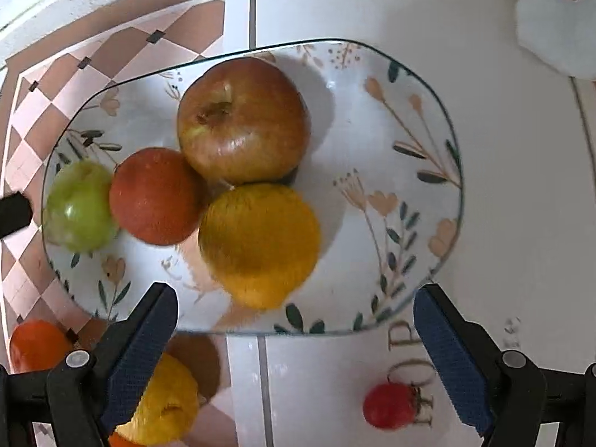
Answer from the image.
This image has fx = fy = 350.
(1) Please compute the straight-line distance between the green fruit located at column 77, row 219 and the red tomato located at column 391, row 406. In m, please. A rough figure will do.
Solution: 0.20 meters
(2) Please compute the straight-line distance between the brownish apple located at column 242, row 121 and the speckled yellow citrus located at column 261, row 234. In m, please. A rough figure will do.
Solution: 0.05 meters
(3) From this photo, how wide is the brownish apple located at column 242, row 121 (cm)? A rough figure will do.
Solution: 6 centimeters
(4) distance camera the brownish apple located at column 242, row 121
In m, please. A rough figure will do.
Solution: 0.14 meters
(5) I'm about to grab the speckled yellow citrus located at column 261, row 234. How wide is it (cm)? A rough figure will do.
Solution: 5 centimeters
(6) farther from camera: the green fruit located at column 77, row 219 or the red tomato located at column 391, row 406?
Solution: the green fruit
